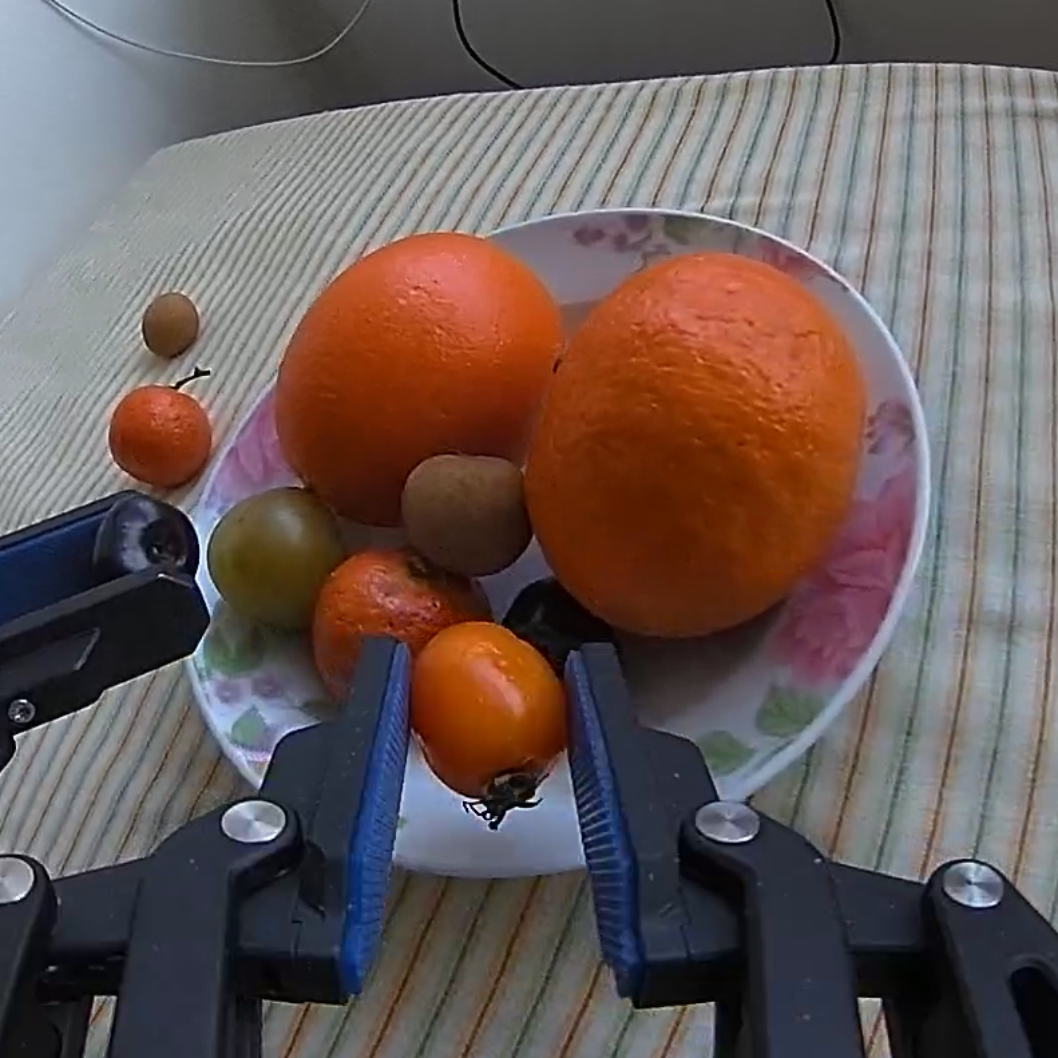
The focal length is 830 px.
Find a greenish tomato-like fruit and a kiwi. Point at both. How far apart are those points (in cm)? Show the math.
Greenish tomato-like fruit: pixel (273, 553), depth ≈ 17.9 cm
Kiwi: pixel (464, 510), depth ≈ 16.4 cm
Offset in the image plane ≈ 4.4 cm
Depth offset = 17.9 − 16.4 = 1.5 cm
Straight-line distance = √(offset in the image plane² + depth offset²) = √(4.4² + 1.5²) = 4.6 cm
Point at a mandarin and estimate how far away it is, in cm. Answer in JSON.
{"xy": [392, 610], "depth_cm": 16.1}
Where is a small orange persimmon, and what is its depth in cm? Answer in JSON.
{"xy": [487, 700], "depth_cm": 11.6}
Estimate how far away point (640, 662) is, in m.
0.165
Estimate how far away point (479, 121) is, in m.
0.348
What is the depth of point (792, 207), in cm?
24.2
